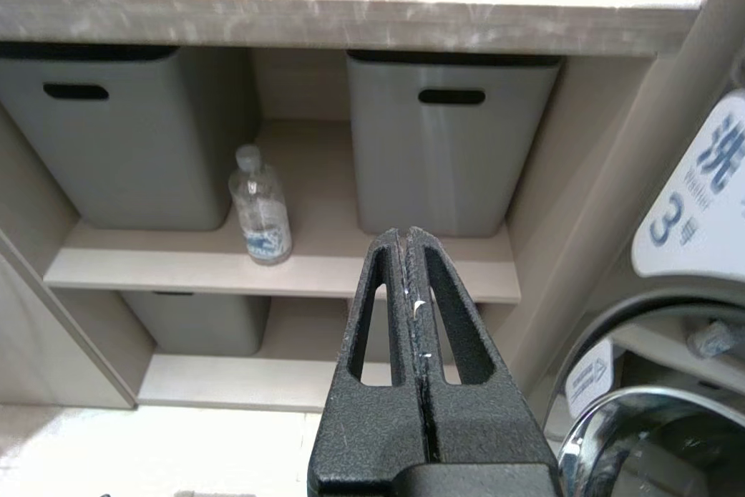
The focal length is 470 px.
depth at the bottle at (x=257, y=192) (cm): 63.2
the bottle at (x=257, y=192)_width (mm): 66
